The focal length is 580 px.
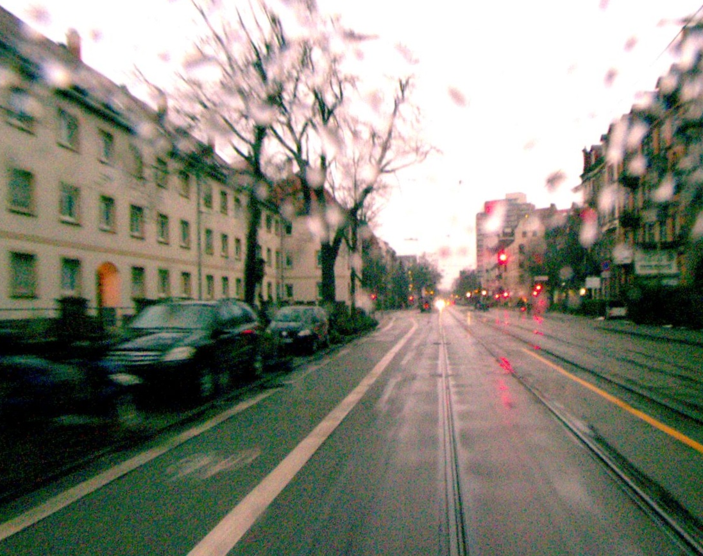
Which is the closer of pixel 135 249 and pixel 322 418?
pixel 322 418

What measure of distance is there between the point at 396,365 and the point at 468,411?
660 cm

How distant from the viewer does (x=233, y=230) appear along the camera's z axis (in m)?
43.7

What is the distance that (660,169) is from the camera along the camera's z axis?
42.9 m

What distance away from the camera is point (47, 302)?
23986 mm

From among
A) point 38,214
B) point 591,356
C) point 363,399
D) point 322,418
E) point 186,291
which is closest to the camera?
point 322,418

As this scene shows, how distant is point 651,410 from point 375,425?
3.90 meters

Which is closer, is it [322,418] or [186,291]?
[322,418]

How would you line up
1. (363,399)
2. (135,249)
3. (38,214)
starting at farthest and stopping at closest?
1. (135,249)
2. (38,214)
3. (363,399)

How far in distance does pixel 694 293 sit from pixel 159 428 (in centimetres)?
2279

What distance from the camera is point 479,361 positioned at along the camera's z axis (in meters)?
14.4

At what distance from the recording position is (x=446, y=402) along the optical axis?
368 inches

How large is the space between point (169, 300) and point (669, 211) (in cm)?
3492

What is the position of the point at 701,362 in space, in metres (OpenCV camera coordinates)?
(8.42, 2.02, 12.80)

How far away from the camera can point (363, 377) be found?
43.5 feet

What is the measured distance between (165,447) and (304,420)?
192 centimetres

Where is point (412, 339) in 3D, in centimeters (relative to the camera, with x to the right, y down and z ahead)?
(275, 263, 2440)

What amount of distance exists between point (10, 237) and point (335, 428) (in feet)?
61.0

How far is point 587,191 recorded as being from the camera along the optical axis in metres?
65.1

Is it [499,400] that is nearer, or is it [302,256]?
[499,400]

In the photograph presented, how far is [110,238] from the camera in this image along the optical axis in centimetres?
2830

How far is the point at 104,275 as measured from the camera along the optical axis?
28.8 m

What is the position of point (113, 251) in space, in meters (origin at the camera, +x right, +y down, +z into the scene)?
(-10.44, -1.10, 28.51)
